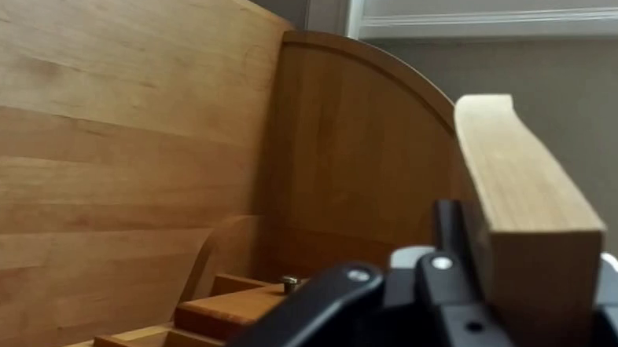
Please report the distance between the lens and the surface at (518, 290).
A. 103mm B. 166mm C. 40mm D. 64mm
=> A
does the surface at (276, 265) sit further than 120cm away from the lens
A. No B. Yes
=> A
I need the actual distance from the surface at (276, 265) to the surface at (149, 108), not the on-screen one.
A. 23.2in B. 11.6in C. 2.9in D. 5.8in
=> B
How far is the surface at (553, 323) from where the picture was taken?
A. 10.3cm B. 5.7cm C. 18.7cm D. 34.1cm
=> A
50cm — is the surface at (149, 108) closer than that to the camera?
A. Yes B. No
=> B
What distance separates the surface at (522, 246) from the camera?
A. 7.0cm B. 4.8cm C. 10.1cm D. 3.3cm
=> C
